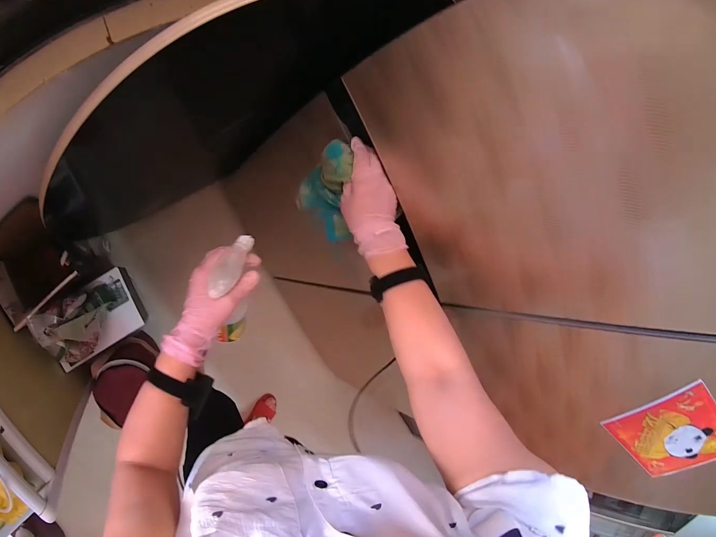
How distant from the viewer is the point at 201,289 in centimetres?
36.2

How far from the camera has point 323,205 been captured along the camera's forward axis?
0.52 meters

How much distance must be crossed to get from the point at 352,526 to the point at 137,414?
273 millimetres

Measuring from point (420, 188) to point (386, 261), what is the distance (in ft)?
0.36

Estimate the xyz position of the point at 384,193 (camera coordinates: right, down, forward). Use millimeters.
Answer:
(37, -105, 448)

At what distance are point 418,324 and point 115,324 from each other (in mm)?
729

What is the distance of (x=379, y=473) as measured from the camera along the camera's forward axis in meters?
0.26

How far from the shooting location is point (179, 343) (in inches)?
13.06

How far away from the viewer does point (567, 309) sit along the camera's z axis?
1.096ft

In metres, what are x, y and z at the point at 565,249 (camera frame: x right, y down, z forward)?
(0.229, -0.021, 0.304)

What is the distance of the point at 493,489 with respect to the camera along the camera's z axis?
20.5 cm

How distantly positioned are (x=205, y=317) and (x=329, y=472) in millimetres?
225

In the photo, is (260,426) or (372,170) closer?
(372,170)

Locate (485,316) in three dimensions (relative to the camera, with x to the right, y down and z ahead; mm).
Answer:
(193, 72, 462)

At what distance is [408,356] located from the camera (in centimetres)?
38.4

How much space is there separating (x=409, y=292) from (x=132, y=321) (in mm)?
678

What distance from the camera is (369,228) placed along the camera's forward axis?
435 millimetres

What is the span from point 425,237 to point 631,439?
0.49m

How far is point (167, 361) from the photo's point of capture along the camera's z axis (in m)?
0.32
